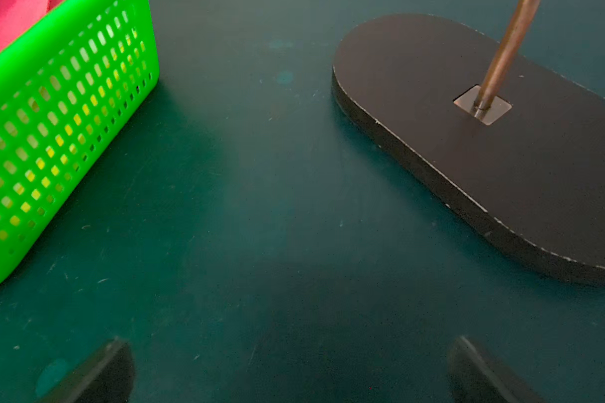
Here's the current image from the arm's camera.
How far forward must the end effector still travel before its fingertips come level with the basket near <26, 129>?
Options: 5.2 cm | 16.3 cm | 9.3 cm | 28.8 cm
Answer:
9.3 cm
How much should the hand move up or down, in its own frame, to line up with the basket near <26, 129>?
Options: down: 3.3 cm | up: 3.3 cm
Answer:
up: 3.3 cm
Estimate how far the basket near <26, 129> sits to the left or right of the gripper tips.
Options: right: 12.5 cm | left: 12.5 cm
Answer:
left: 12.5 cm
